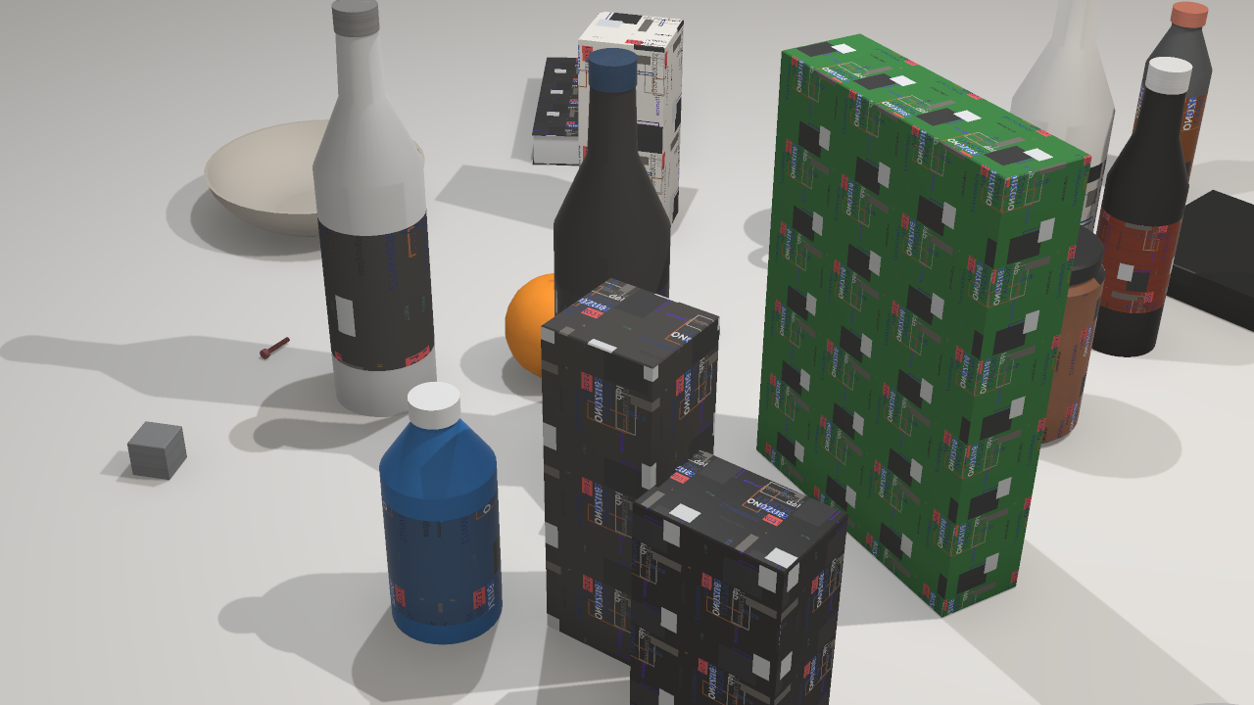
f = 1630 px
1. Depth estimate for the block near (x=157, y=450), please.
Looking through the camera, the block near (x=157, y=450) is about 111.1 centimeters away.
2. Which has the larger depth value, the box near (x=914, y=310) or pixel (x=1067, y=320)?
Comparing the box near (x=914, y=310) with pixel (x=1067, y=320), the object at greater depth is pixel (x=1067, y=320).
3. Find the distance between the bottle near (x=372, y=231) and the camera.
The bottle near (x=372, y=231) is at a depth of 111.0 centimeters.
4. Find the difference in distance from the camera, pixel (x=96, y=76) versus pixel (x=887, y=104).
The camera's distance to pixel (x=96, y=76) is greater than its distance to pixel (x=887, y=104) by 79.7 centimeters.
5. Pick the nearer of pixel (x=1125, y=339) and pixel (x=1212, y=619).
In the comparison between pixel (x=1125, y=339) and pixel (x=1212, y=619), the closer to the camera is pixel (x=1212, y=619).
6. I'm wondering how far the bottle near (x=372, y=231) is from the box near (x=914, y=310).
The Euclidean distance from the box near (x=914, y=310) to the bottle near (x=372, y=231) measures 38.2 centimeters.
